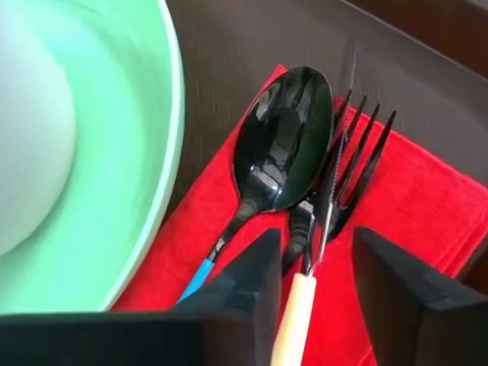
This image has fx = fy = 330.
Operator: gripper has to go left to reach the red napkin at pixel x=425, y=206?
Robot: No
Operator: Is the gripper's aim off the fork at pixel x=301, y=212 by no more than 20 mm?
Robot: Yes
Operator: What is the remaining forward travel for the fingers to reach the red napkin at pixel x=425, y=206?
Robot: ~2.6 cm
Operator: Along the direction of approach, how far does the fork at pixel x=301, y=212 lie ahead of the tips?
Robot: ~3.5 cm
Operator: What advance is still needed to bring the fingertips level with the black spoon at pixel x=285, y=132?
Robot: ~4.2 cm
